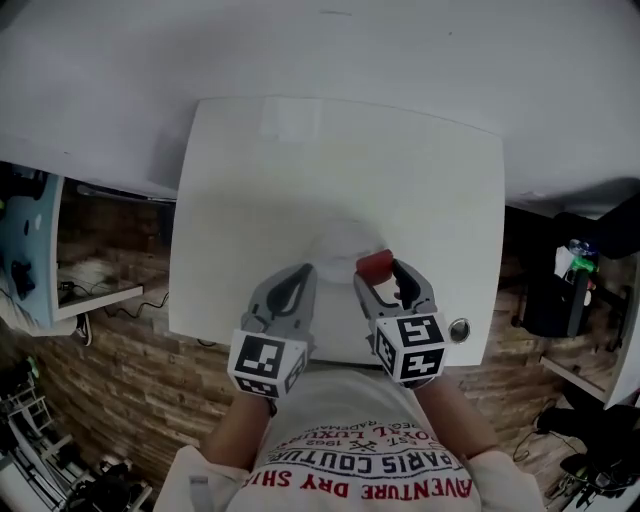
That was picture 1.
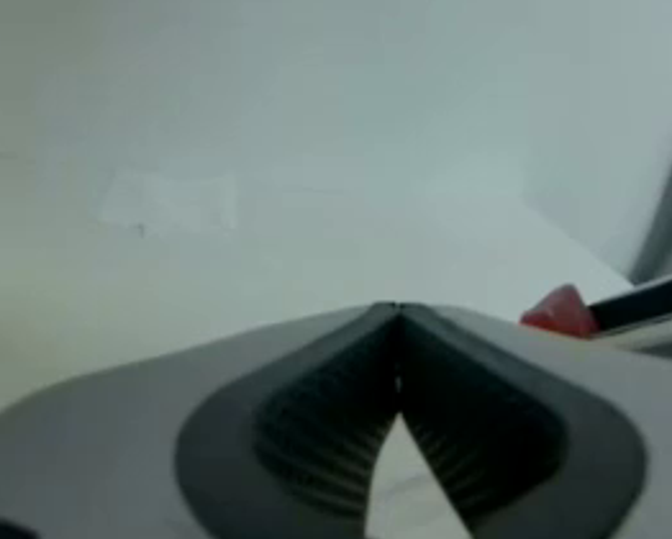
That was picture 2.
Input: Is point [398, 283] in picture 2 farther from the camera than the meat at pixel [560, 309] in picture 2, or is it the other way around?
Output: point [398, 283] in picture 2
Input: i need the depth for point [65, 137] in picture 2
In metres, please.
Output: 0.38
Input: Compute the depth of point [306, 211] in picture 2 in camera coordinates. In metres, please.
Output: 0.44
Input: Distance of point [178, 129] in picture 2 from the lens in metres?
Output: 0.40
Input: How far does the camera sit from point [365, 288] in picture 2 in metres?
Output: 0.37
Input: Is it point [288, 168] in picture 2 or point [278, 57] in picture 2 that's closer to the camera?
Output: point [278, 57] in picture 2
